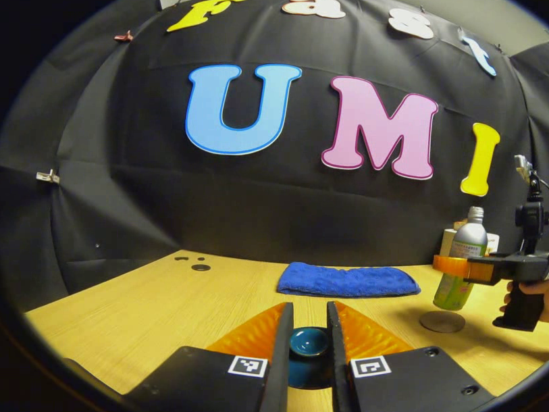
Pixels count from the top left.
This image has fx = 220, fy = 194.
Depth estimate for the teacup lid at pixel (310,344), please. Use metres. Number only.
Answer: 0.104
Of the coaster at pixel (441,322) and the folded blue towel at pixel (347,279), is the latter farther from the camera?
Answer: Yes
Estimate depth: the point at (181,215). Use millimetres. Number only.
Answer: 659
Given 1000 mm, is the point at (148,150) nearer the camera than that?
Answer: Yes
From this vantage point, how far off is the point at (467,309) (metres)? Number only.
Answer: 0.290
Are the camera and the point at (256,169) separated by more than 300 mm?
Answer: Yes
